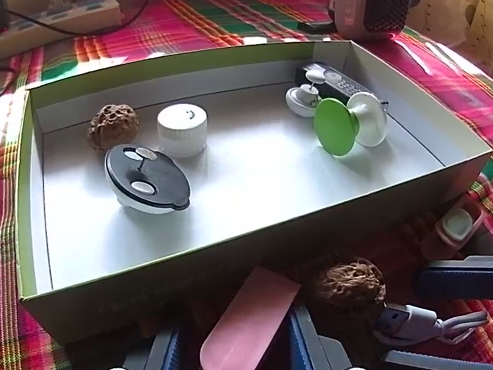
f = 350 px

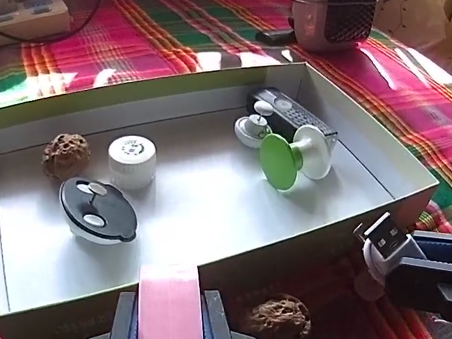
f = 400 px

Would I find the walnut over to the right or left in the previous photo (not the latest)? left
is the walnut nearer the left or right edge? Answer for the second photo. left
